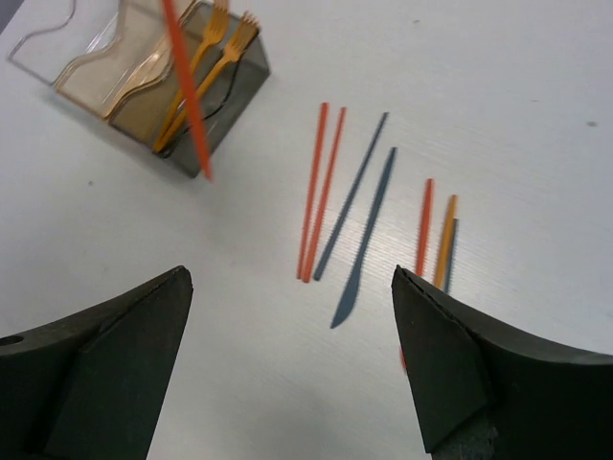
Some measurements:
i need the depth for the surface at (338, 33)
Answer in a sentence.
Seen from the camera, the surface at (338, 33) lies at a depth of 42.3 cm.

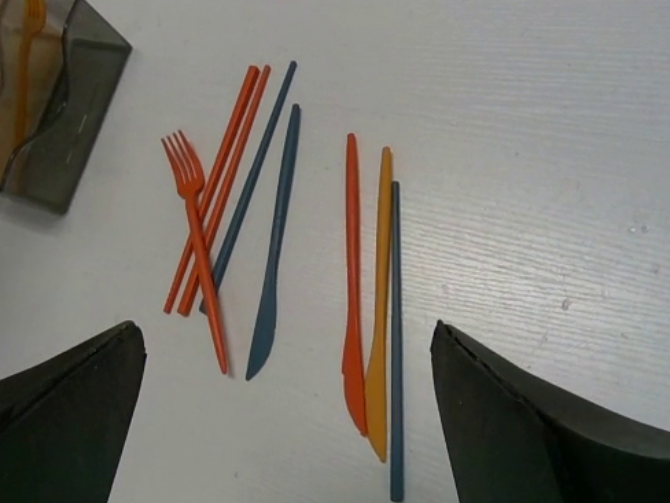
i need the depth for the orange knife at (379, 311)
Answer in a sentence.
Seen from the camera, the orange knife at (379, 311) lies at a depth of 32.4 cm.

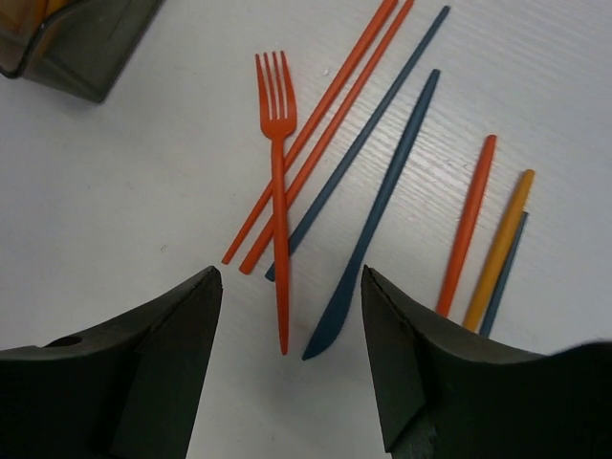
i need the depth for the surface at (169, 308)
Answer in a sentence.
Seen from the camera, the surface at (169, 308) lies at a depth of 9.8 cm.

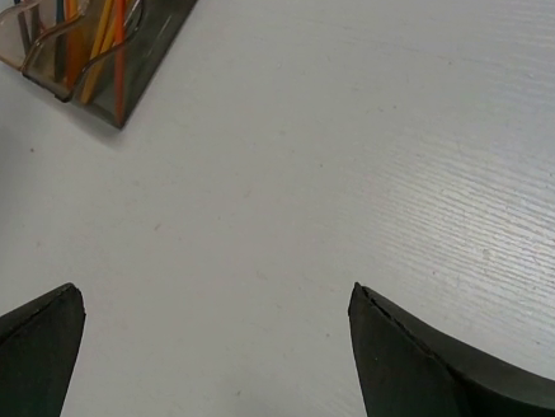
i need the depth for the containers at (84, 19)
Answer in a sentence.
Seen from the camera, the containers at (84, 19) lies at a depth of 43.9 cm.

